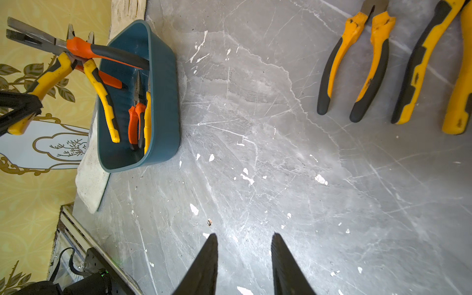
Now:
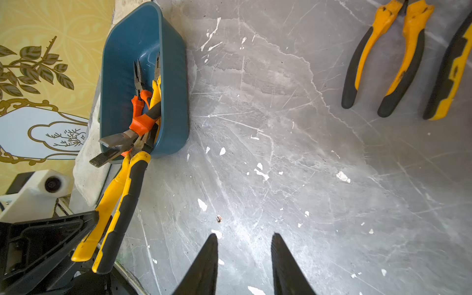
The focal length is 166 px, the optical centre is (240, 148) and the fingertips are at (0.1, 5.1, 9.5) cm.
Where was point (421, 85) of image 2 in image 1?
[389, 91]
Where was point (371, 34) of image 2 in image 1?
[341, 45]
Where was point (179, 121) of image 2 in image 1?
[170, 130]
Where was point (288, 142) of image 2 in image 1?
[271, 147]
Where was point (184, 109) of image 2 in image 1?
[176, 118]
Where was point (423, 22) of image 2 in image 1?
[387, 33]
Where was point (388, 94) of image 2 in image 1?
[358, 100]
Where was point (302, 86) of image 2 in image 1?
[282, 94]
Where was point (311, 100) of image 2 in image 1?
[290, 107]
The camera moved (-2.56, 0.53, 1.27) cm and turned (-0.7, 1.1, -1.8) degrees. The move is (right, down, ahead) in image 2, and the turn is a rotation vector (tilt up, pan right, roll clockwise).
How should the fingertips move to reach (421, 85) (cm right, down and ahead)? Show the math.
Same point in image 1: (389, 91)
Lens distortion: small
Corrected for the turn = (389, 91) rotated by (0.7, -1.1, 1.8) degrees = (386, 94)
Disparity in x = 386 - 421 = -35 px
Pixels from centre = 386 - 240 = 146 px
Depth = (focal length × move right - pixels from centre × move ahead) / disparity = (166 × (-2.56) - 146 × 1.27) / (-35) = (-424.96 - 185.42) / (-35) = -610.38 / (-35) = 17.4 cm
Right of the camera ≈ 19.0 cm
Down from the camera ≈ -6.1 cm
Offset = (right, down, depth) - fingertips = (19.0, -6.1, 17.4) - (0.1, 5.1, 9.5) = (18.9, -11.2, 7.9) cm
Is that point where the fingertips would close? no
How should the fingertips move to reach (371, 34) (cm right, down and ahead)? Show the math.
Same point in image 1: (341, 45)
Lens distortion: small
Corrected for the turn = (341, 45) rotated by (0.7, -1.1, 1.8) degrees = (341, 47)
Disparity in x = 341 - 371 = -30 px
Pixels from centre = 341 - 240 = 101 px
Depth = (focal length × move right - pixels from centre × move ahead) / disparity = (166 × (-2.56) - 101 × 1.27) / (-30) = (-424.96 - 128.27) / (-30) = -553.23 / (-30) = 18.4 cm
Right of the camera ≈ 14.6 cm
Down from the camera ≈ -11.8 cm
Offset = (right, down, depth) - fingertips = (14.6, -11.8, 18.4) - (0.1, 5.1, 9.5) = (14.5, -16.9, 8.9) cm
Is that point where the fingertips would close? no
